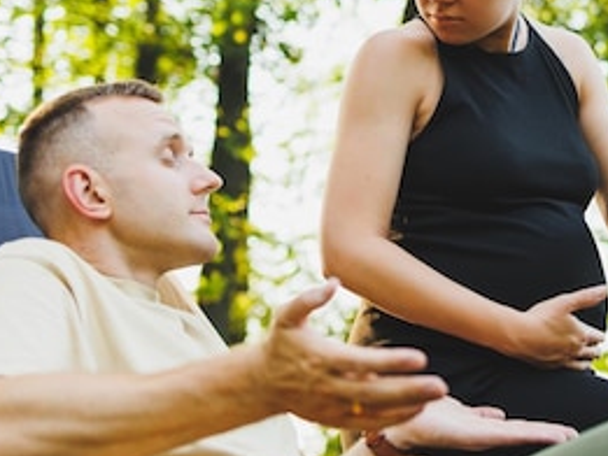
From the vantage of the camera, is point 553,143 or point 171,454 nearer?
point 171,454

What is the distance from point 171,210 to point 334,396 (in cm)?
91

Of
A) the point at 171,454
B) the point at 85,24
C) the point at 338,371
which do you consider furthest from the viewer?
the point at 85,24

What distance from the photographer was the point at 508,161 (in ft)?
10.1

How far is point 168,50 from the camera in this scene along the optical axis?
14831 mm

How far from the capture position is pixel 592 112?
3.37 metres

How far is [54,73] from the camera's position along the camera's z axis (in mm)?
15512

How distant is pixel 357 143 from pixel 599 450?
39.4 inches

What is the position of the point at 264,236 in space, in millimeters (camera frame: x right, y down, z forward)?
(-340, 69, 15711)

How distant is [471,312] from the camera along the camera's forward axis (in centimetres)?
295

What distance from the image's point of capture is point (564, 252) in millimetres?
3138

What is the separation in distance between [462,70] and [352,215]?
1.12ft

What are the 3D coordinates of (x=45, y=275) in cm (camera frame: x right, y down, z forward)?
(-37, 7, 265)

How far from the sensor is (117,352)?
9.00 feet

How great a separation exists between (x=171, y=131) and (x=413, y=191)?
43 centimetres

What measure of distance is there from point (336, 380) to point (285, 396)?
10cm

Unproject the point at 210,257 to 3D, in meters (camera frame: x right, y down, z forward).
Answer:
(-0.15, 0.05, 2.90)

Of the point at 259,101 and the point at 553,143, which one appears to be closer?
the point at 553,143

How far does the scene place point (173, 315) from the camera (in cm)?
295

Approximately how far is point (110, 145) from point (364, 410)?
99 centimetres

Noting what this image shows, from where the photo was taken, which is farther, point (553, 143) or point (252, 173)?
point (252, 173)

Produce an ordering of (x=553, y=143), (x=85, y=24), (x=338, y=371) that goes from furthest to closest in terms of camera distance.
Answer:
(x=85, y=24), (x=553, y=143), (x=338, y=371)

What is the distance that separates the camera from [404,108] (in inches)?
120
